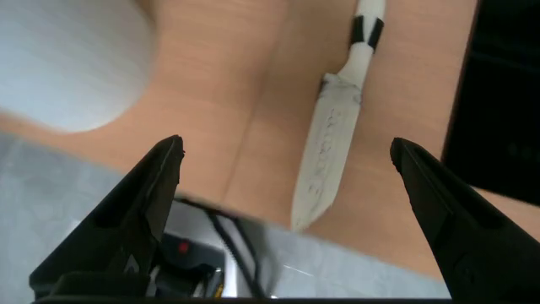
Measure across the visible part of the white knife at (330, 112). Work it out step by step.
Real span ≈ 4.5 cm
Edge pixels: (315, 108), (356, 120)
Span in the image = √((356 − 315)² + (120 − 108)²) = 43 px
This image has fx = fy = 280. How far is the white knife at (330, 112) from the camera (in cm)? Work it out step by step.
Distance from the camera = focal length × real span / span in the image = 280 × 4.5 / 43 = 29.3 cm
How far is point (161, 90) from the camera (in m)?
0.322
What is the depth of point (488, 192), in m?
0.290
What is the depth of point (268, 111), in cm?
31.2
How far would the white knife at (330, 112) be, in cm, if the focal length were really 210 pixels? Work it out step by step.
Distance from the camera = focal length × real span / span in the image = 210 × 4.5 / 43 = 22.0 cm
